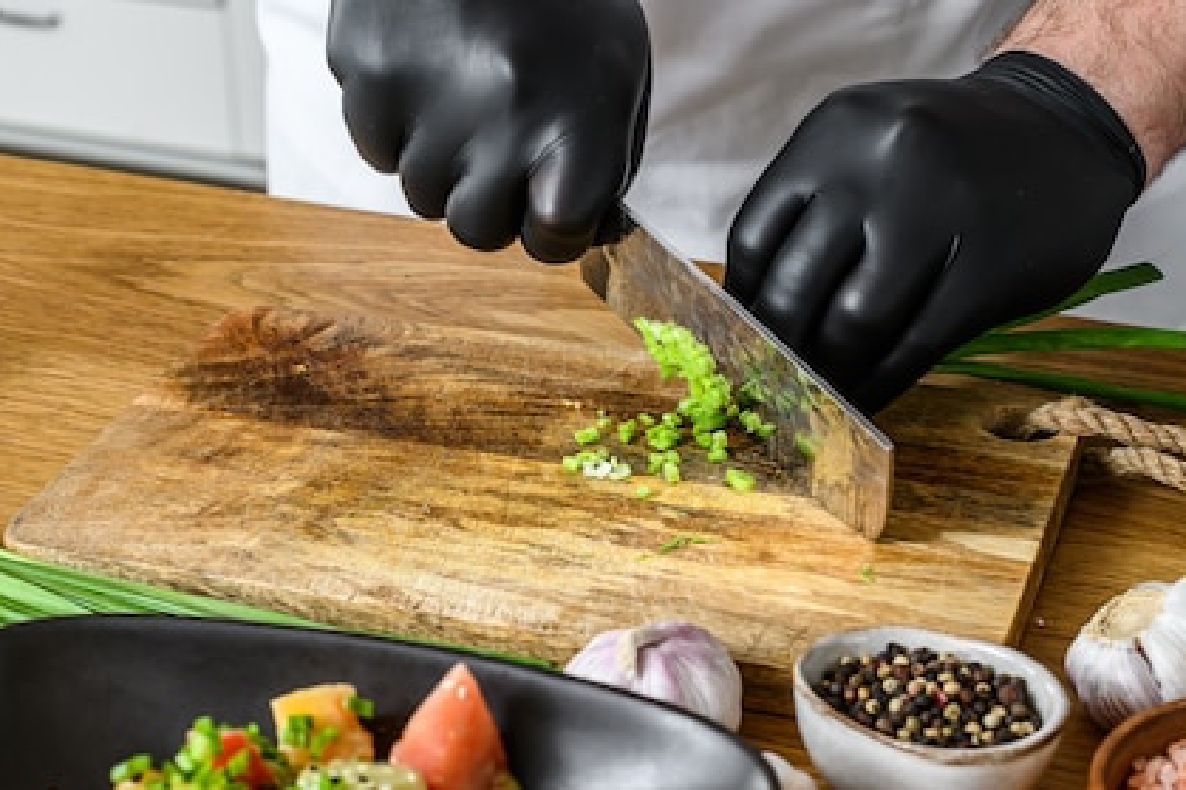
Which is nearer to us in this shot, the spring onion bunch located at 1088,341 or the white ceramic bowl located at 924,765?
white ceramic bowl
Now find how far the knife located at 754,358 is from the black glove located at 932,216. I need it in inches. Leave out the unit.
3.0
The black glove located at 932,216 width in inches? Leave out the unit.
3.6
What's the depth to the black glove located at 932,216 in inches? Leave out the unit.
40.9
